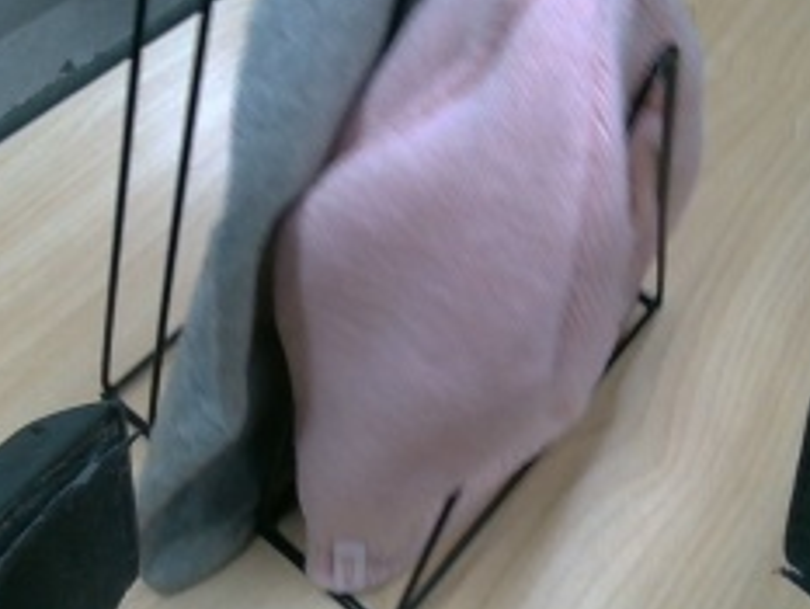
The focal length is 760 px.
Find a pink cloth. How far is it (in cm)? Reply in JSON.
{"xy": [467, 234], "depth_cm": 14.7}
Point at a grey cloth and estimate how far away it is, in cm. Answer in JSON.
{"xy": [325, 12], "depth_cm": 15.1}
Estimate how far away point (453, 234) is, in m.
0.149
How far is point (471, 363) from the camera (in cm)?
15.9
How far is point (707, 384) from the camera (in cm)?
31.6
